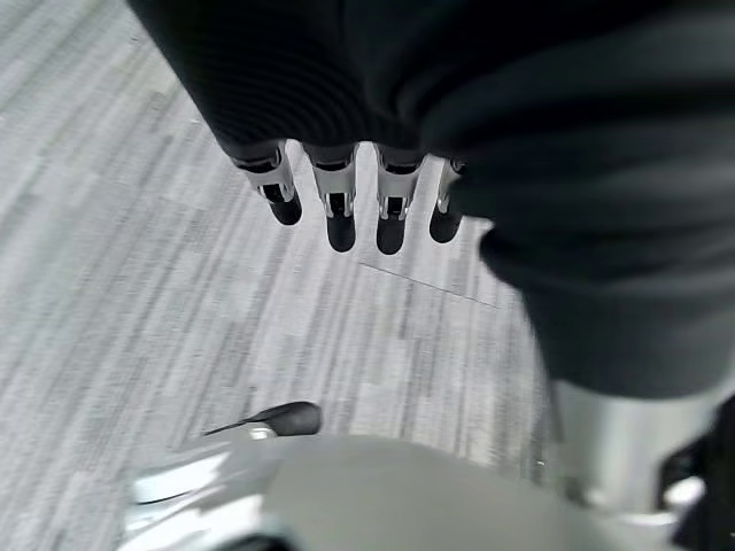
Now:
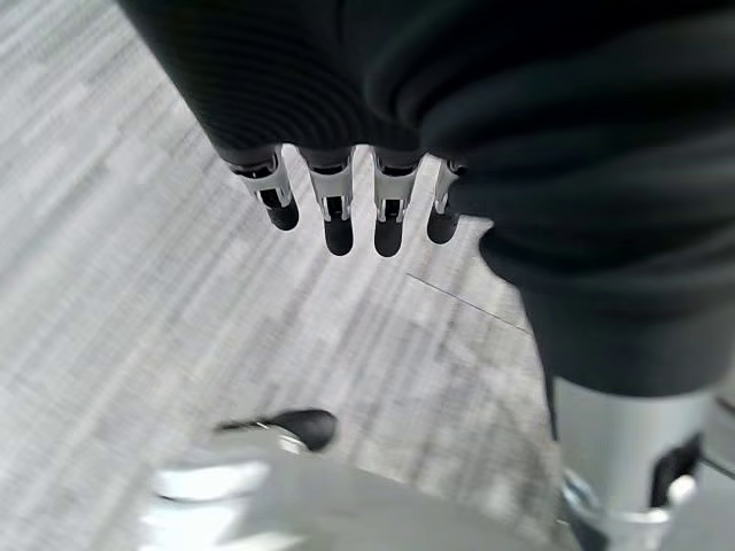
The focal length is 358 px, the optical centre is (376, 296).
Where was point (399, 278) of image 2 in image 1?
[353, 267]
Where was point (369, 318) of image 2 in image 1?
[331, 308]
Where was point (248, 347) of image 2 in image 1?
[217, 354]
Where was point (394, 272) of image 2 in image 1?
[347, 263]
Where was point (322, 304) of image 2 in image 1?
[284, 302]
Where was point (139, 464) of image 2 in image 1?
[122, 489]
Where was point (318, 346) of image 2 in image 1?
[287, 341]
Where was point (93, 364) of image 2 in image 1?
[56, 398]
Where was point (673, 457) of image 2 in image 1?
on the gripper
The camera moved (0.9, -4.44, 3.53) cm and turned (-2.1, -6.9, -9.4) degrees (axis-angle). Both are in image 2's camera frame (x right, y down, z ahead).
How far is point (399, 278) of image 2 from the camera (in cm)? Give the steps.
Match in image 1: (353, 267)
Lens distortion: small
With the camera's turn undone = (353, 267) rotated by (2.1, 6.9, 9.4) degrees = (402, 254)
Parallax in y = 254 − 278 = -24 px
Pixels from centre = 254 − 296 = -42 px
Depth = (focal length × move down − pixels from centre × move ahead) / parallax = (358 × (-4.44) − (-42) × 3.53) / (-24) = (-1589.52 − (-148.26)) / (-24) = -1441.26 / (-24) = 60.1 cm
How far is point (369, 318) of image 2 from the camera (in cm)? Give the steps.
Match in image 1: (331, 308)
Lens distortion: small
With the camera's turn undone = (331, 308) rotated by (2.1, 6.9, 9.4) degrees = (374, 291)
Parallax in y = 291 − 318 = -27 px
Pixels from centre = 291 − 296 = -5 px
Depth = (focal length × move down − pixels from centre × move ahead) / parallax = (358 × (-4.44) − (-5) × 3.53) / (-27) = (-1589.52 − (-17.65)) / (-27) = -1571.87 / (-27) = 58.2 cm
